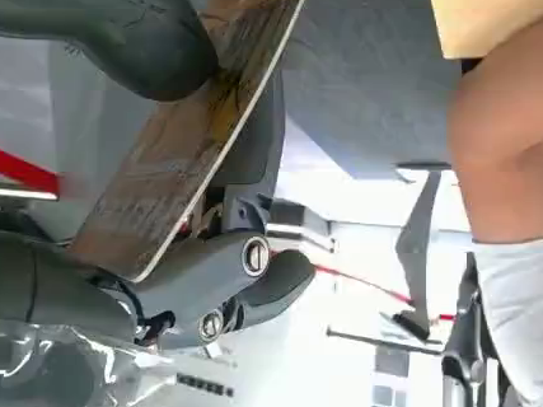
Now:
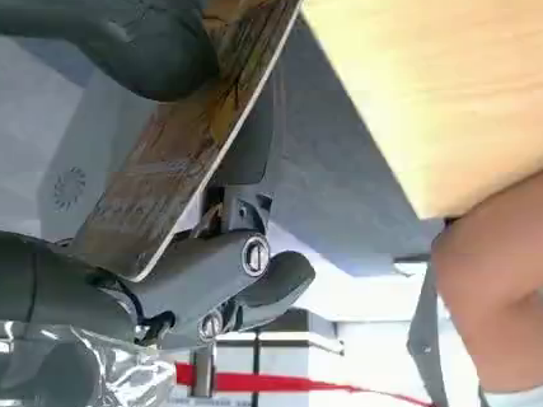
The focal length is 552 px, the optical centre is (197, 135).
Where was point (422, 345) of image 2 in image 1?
[411, 246]
